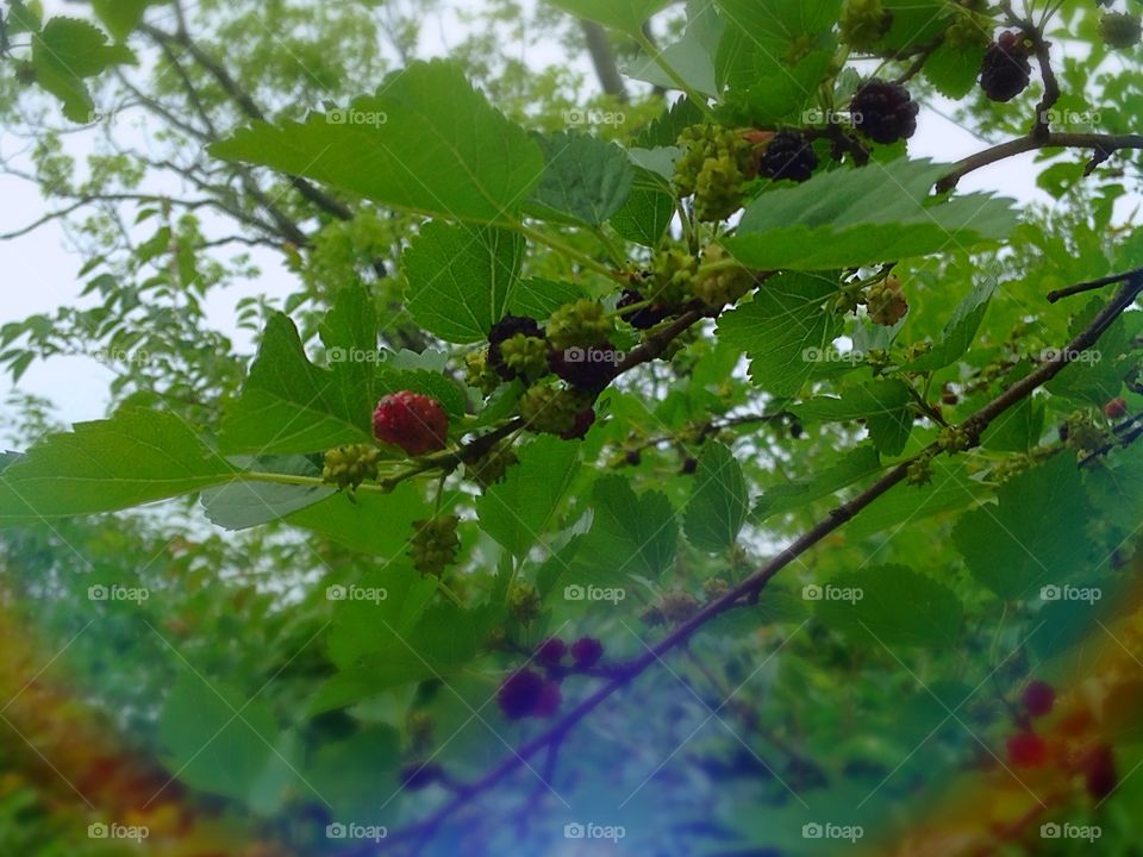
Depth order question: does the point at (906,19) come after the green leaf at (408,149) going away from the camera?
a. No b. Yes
b. Yes
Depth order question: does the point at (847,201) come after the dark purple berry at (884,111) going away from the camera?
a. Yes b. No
b. No
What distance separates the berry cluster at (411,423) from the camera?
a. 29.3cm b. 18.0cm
a. 29.3cm
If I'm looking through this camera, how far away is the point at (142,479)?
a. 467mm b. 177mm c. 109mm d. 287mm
d. 287mm
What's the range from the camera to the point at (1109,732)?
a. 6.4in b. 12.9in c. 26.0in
b. 12.9in
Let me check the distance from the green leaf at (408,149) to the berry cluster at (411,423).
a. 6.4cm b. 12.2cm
a. 6.4cm
